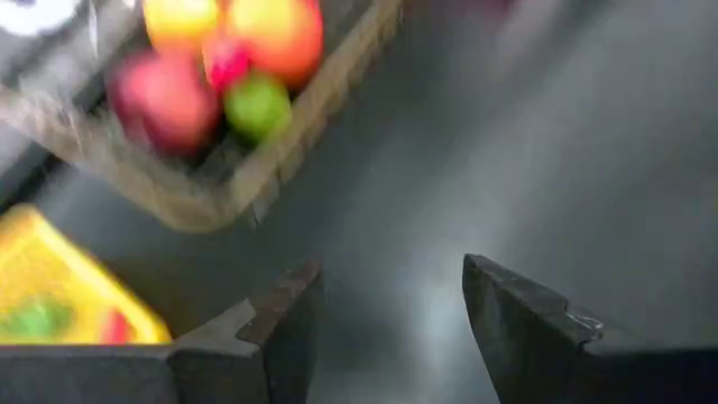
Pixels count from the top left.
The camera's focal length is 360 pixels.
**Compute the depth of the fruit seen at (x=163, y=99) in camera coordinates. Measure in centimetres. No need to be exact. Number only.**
24

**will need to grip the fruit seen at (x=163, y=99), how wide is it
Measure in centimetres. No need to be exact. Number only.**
6

